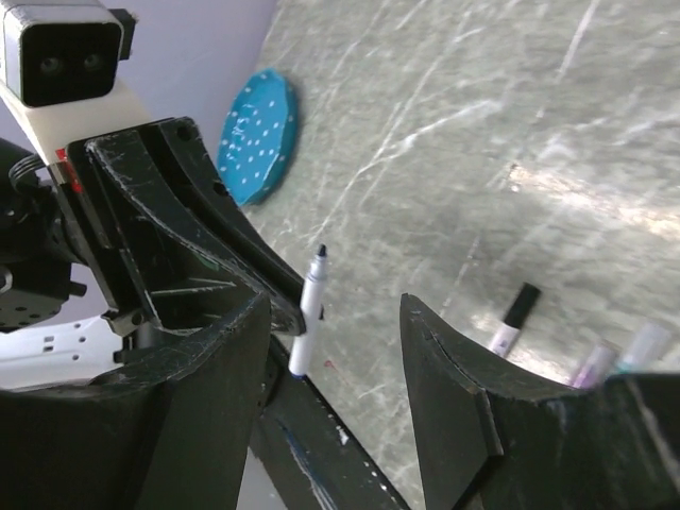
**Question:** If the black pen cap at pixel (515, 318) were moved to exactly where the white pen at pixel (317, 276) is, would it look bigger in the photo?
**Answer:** Yes

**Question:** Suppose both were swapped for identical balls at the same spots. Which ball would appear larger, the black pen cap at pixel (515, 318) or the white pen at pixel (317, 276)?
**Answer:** The white pen

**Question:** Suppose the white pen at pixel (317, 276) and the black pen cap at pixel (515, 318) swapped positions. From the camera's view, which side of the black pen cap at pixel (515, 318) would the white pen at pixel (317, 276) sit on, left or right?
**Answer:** Right

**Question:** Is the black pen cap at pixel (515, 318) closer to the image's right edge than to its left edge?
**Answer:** Yes

